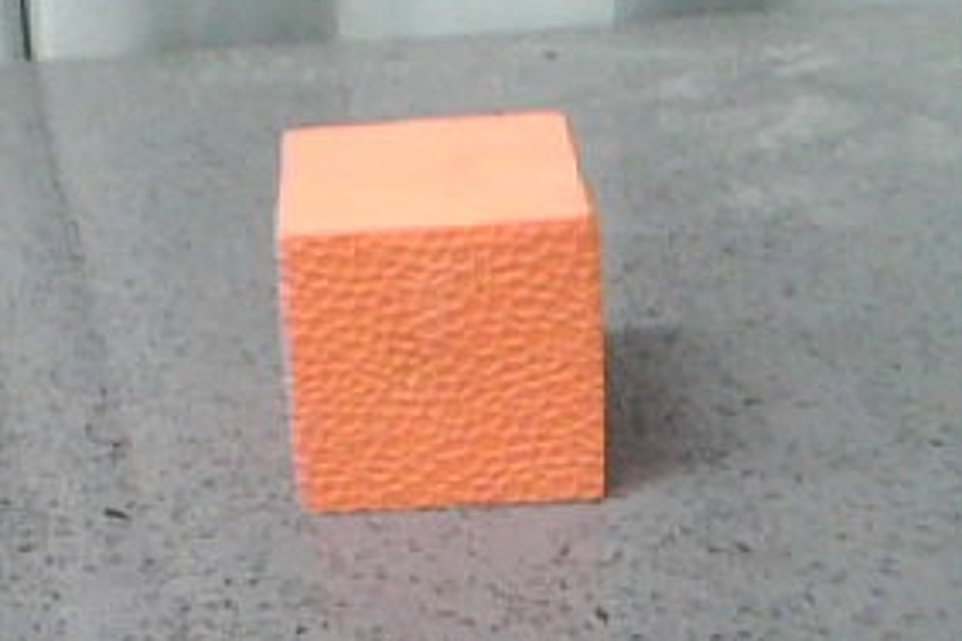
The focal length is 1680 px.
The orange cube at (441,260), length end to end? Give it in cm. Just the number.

8.1

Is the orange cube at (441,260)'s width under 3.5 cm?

No

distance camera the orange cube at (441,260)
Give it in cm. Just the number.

30.3

